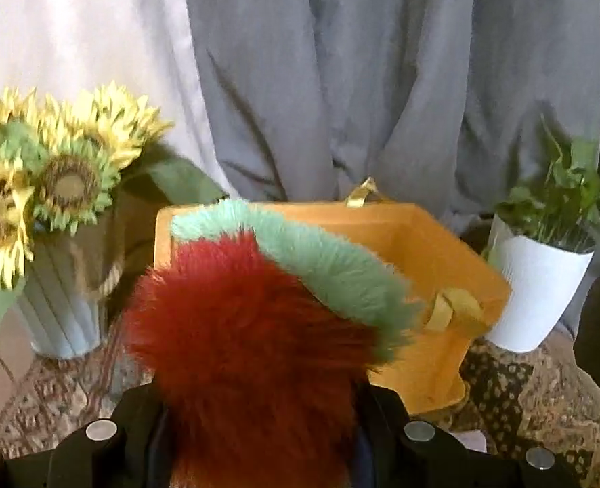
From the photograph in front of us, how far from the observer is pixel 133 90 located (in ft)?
1.37

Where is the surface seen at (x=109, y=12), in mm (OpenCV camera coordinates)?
(-203, -257, 371)

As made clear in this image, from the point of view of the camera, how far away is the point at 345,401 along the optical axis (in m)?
0.09

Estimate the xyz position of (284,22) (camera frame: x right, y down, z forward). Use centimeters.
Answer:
(-1.3, -23.5, 39.8)

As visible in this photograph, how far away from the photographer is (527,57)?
436 millimetres

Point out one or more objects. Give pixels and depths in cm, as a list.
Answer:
- orange basket (441, 261): 41.4 cm

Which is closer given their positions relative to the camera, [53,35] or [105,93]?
[105,93]

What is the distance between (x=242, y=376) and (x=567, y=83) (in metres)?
0.54

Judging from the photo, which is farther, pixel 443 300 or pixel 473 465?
pixel 443 300

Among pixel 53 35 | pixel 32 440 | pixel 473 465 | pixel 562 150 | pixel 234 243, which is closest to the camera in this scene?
pixel 473 465

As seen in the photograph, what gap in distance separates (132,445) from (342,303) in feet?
0.18

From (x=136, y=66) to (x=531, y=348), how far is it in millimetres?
599

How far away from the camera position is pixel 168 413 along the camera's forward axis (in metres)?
0.08

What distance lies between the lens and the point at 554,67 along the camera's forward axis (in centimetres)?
42.1

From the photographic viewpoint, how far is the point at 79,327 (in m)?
0.38

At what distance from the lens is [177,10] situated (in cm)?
44.9

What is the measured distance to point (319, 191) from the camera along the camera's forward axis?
53.1cm

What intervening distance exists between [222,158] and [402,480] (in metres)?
0.54
